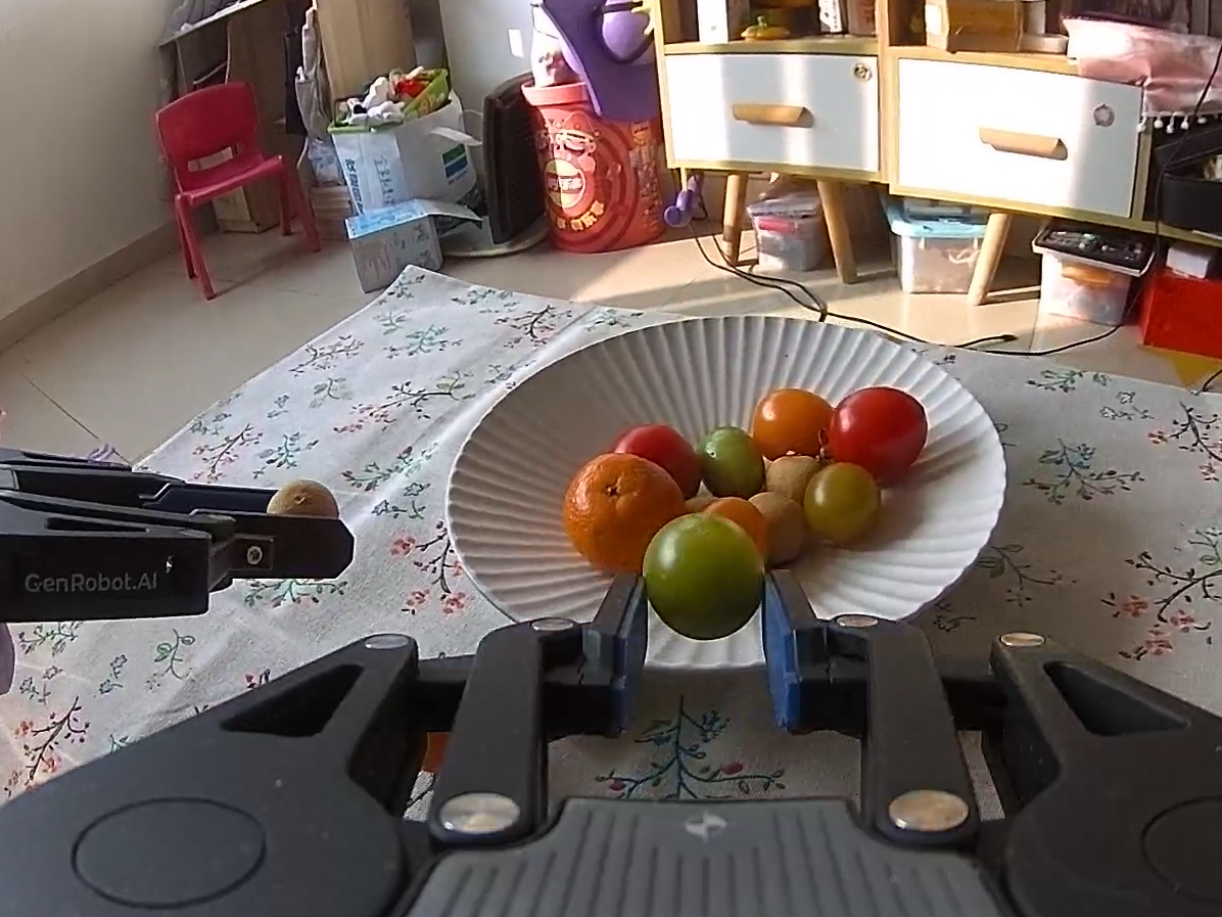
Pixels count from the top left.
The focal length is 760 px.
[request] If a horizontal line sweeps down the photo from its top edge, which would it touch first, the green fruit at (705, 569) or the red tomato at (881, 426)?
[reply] the red tomato
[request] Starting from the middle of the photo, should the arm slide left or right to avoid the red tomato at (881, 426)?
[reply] left
